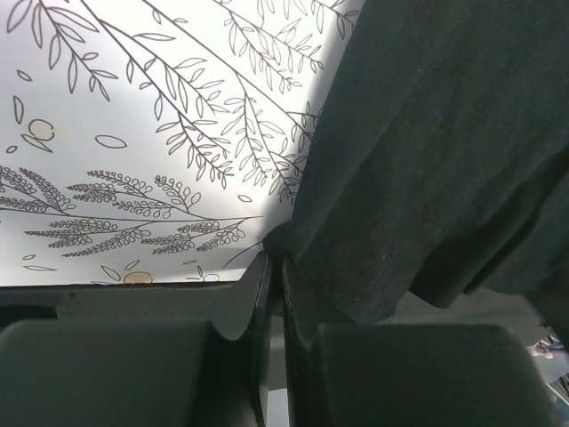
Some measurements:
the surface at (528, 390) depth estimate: 1.2 inches
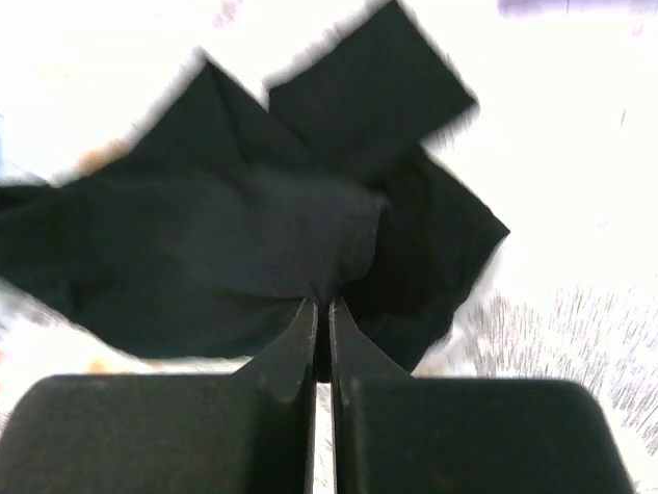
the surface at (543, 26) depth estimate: 12.0 inches
